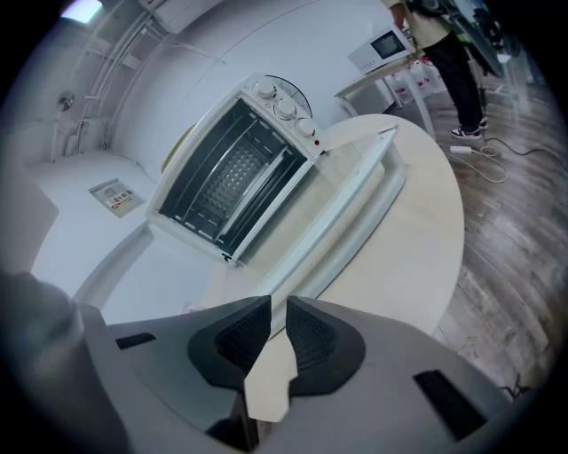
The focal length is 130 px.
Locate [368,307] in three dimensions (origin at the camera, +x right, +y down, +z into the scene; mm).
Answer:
(65, 58, 82)

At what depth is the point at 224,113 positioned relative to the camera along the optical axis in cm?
21.8

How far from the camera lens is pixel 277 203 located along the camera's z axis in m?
0.303

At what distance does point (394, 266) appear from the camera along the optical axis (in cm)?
8.3

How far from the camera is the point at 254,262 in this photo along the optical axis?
27.9cm

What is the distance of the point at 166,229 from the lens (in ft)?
0.835

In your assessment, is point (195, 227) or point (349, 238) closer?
point (349, 238)

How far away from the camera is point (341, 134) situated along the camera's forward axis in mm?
312

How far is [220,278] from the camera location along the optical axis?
16.76 inches

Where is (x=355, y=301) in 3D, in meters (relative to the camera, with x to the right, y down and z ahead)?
(0.059, 0.057, 0.093)

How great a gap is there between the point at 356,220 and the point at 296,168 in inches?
10.21

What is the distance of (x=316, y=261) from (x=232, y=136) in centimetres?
33.9

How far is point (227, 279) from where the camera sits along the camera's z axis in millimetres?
357

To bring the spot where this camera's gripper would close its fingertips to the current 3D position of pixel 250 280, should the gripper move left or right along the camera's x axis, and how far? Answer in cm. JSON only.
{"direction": "left", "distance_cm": 5.5}

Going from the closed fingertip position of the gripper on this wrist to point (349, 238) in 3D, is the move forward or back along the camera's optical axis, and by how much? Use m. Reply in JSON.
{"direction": "forward", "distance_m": 0.025}

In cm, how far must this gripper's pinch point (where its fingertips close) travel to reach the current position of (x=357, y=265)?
7.7

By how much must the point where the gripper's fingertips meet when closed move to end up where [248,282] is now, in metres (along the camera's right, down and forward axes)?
(-0.061, 0.050, 0.145)

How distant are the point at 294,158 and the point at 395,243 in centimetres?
33.2

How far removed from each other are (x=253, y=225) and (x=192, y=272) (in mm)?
1179

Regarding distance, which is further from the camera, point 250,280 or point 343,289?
point 250,280

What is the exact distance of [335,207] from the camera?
0.108 m

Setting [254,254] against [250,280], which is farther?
[254,254]

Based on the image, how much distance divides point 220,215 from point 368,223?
49.7 centimetres

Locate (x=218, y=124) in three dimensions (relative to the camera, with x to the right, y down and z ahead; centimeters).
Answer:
(-13.9, -23.2, 23.1)

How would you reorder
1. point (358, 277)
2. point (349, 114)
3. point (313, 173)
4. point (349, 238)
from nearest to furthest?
point (358, 277) → point (349, 238) → point (313, 173) → point (349, 114)

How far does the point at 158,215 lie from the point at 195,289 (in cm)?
116.2

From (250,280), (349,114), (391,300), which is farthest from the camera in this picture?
(349,114)
